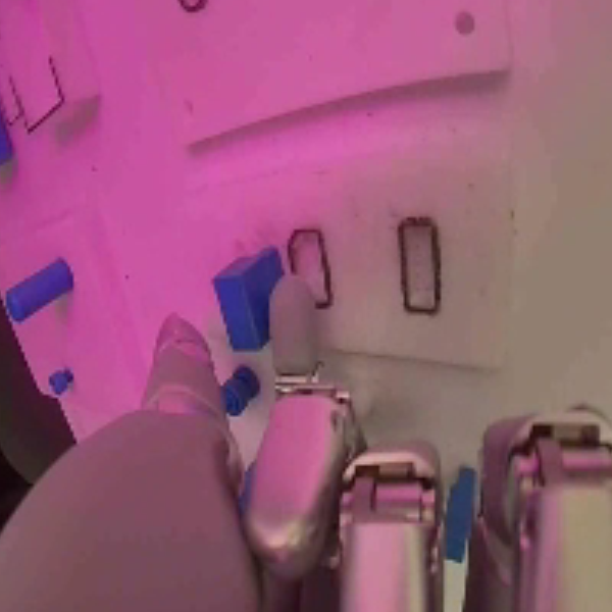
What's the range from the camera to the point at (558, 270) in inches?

4.5

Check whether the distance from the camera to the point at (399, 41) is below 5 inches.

Yes

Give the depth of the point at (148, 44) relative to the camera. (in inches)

5.5

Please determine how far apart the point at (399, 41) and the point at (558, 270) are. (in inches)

2.7

